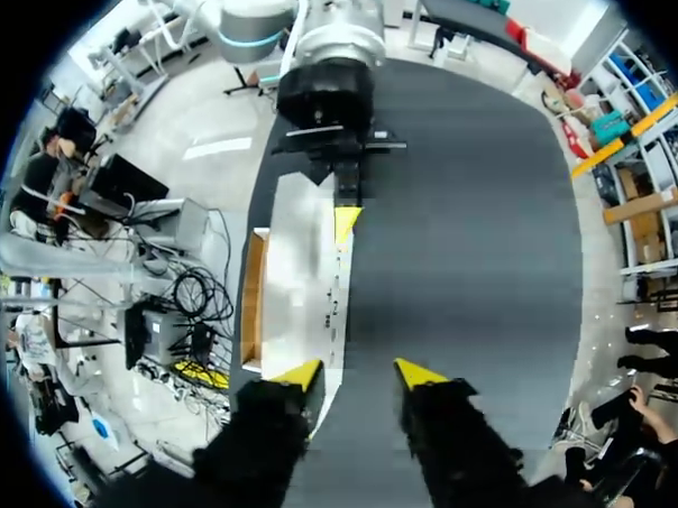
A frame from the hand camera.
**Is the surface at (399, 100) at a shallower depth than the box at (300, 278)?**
no

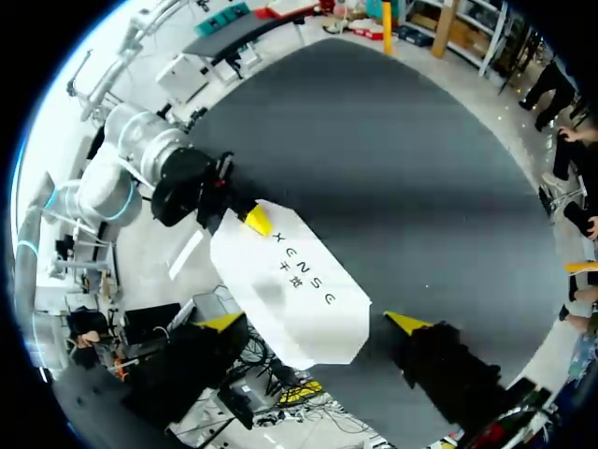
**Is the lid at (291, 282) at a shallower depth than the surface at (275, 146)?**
yes

